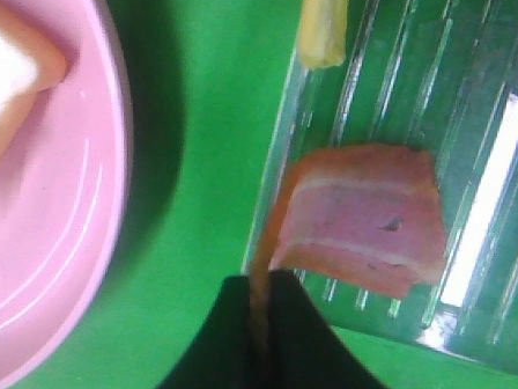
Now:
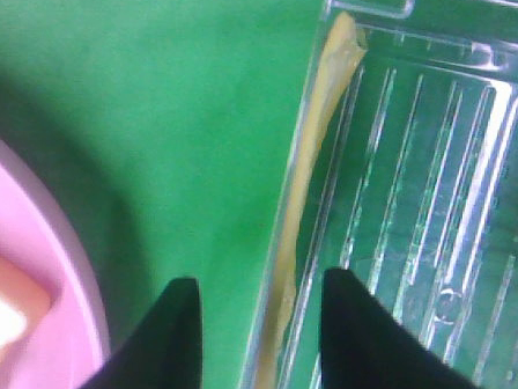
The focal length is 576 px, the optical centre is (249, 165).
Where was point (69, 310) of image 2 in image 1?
[88, 76]
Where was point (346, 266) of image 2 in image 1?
[407, 30]
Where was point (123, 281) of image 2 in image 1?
[147, 50]
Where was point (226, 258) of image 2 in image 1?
[265, 21]
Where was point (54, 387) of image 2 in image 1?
[74, 167]
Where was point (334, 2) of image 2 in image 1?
out of view
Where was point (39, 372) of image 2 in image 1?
[57, 150]
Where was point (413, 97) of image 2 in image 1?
out of view
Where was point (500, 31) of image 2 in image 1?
out of view
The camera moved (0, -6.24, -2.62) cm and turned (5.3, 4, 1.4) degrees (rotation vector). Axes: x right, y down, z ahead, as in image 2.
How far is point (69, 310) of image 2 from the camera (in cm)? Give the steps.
Match in image 1: (88, 76)
Lens distortion: small
Without the rotation = (88, 76) rotated by (-5.3, -4, -1.4) degrees = (44, 133)
Parallax in y = 133 - 310 = -177 px
Pixels from centre = 133 - 165 = -32 px
Depth = (focal length * move down - pixels from centre * move ahead) / parallax = (576 * (-6.24) - (-32) * (-2.62)) / (-177) = (-3594.24 - 83.84) / (-177) = -3678.08 / (-177) = 20.8 cm
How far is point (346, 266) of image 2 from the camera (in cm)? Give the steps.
Match in image 1: (407, 30)
Lens distortion: small
Without the rotation = (407, 30) rotated by (-5.3, -4, -1.4) degrees = (360, 84)
Parallax in y = 84 - 266 = -182 px
Pixels from centre = 84 - 165 = -81 px
Depth = (focal length * move down - pixels from centre * move ahead) / parallax = (576 * (-6.24) - (-81) * (-2.62)) / (-182) = (-3594.24 - 212.22) / (-182) = -3806.46 / (-182) = 20.9 cm
